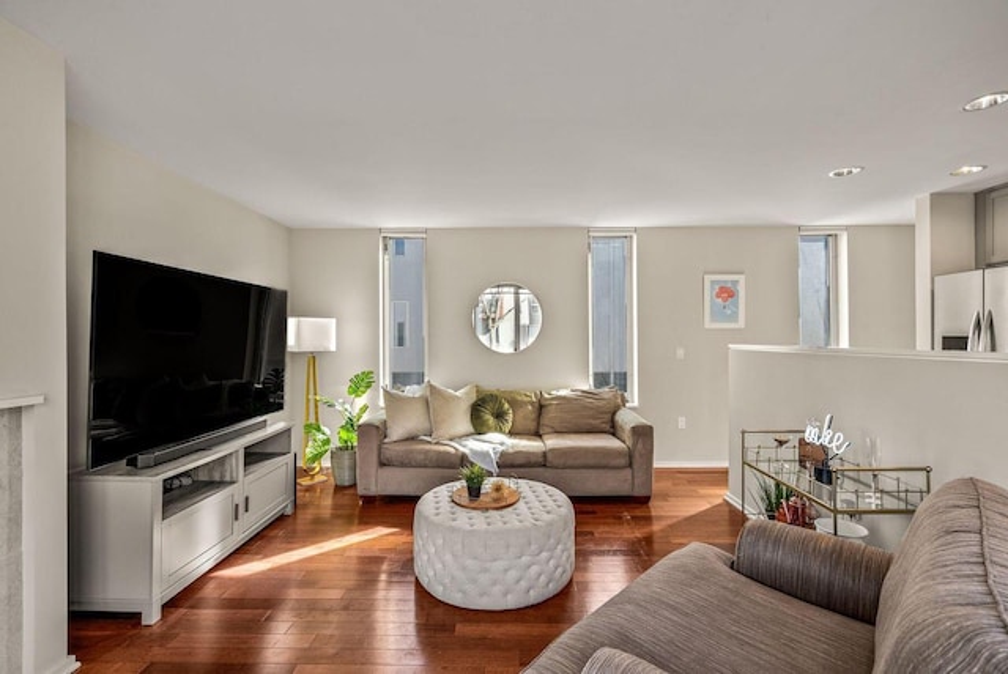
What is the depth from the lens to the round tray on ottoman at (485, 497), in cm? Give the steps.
Edges: (450, 497), (519, 500)
Actual size across the line of sight ≈ 38.8 cm
Apparent size = √((519 − 450)² + (500 − 497)²) = 69 px
Focal length ≈ 490 px
Distance = focal length × actual size / apparent size = 490 × 38.8 / 69 = 275.5 cm
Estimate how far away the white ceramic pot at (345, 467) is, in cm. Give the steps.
Edges: (343, 446), (343, 487)
Actual size across the line of sight ≈ 36.2 cm
Apparent size = 487 − 446 = 41 px
Distance = focal length × actual size / apparent size = 490 × 36.2 / 41 = 432.6 cm
